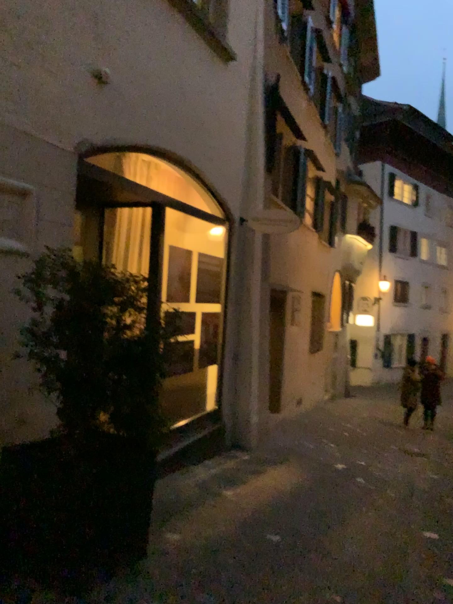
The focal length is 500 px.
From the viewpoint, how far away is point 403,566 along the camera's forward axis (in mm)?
3176

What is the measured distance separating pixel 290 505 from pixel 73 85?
3448 millimetres

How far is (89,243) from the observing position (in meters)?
4.42

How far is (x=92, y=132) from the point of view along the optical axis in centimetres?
333

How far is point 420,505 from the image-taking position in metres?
4.57

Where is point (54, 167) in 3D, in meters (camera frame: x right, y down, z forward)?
(-1.03, -0.77, 3.02)

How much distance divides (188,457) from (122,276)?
2.76 m

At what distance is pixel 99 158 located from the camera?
3465mm

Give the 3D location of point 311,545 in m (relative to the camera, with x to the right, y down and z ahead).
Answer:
(0.56, 1.64, 3.30)

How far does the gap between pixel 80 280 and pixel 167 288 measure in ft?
7.30

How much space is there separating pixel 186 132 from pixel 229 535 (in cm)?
332

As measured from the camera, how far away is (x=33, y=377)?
9.66 feet

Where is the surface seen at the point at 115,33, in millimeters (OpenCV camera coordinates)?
(-769, -1834, 3518)

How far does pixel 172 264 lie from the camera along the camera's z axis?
473 cm

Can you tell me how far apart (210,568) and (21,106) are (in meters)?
2.75

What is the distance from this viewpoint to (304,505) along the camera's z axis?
4.09m

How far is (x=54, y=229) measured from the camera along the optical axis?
305cm
